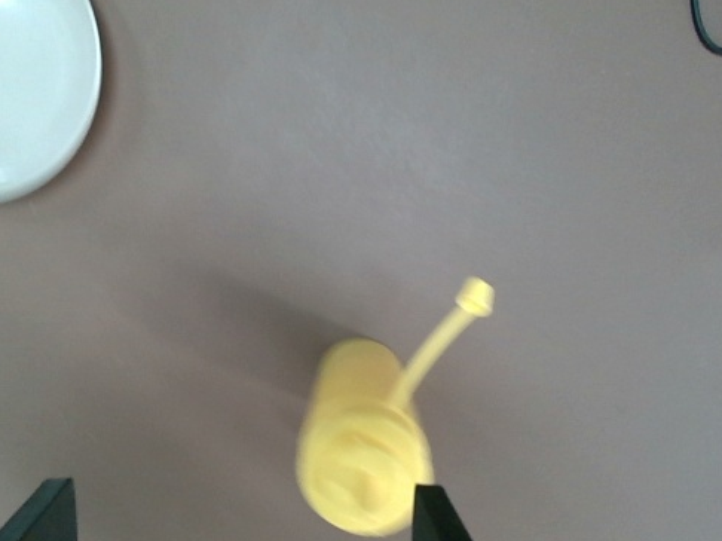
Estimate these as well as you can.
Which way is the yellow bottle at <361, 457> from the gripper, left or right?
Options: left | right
right
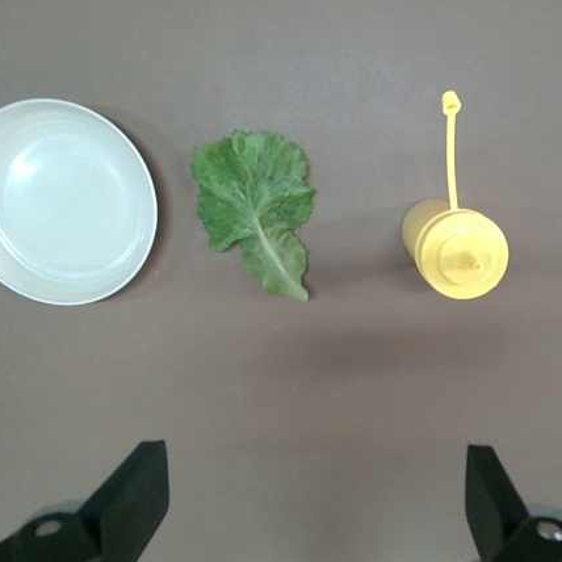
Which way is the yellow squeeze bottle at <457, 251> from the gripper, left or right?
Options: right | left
right
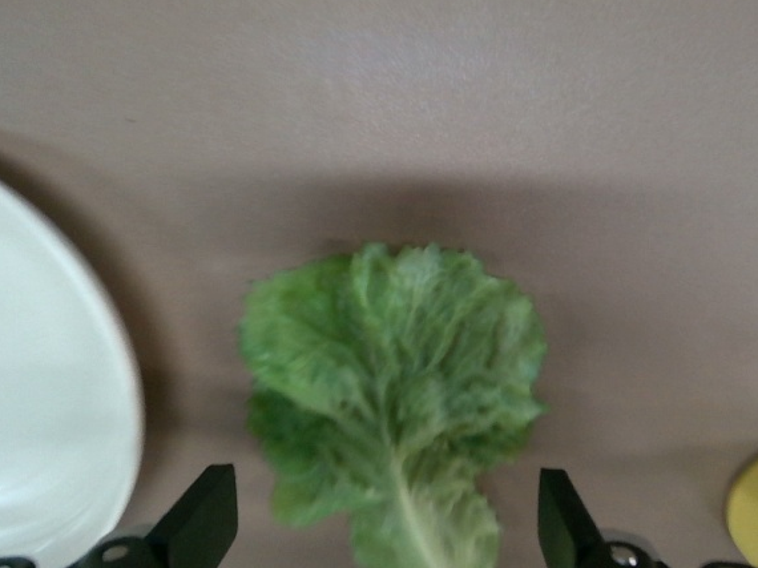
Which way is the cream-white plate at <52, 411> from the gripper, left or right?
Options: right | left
left
